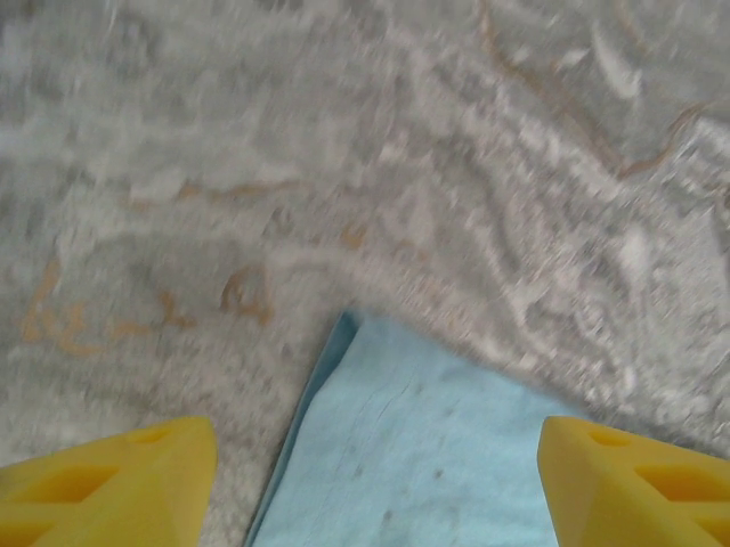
Depth-wise, of point (313, 109) and point (656, 287), the nearer is point (313, 109).
From the viewpoint, point (383, 487) is farther than point (126, 471) by approximately sixty-four millimetres.
For point (626, 290) versus point (189, 172), closer to the camera is point (189, 172).
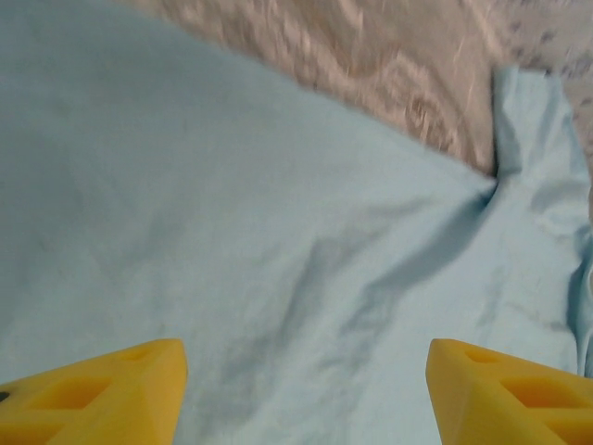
Depth-wise, of point (342, 389) and point (177, 143), the nearer is point (177, 143).
From the viewpoint, point (494, 84) is farther than point (178, 389) by approximately two hundred seventeen millimetres.
For point (352, 258) versus point (165, 214), closer to the camera is point (165, 214).
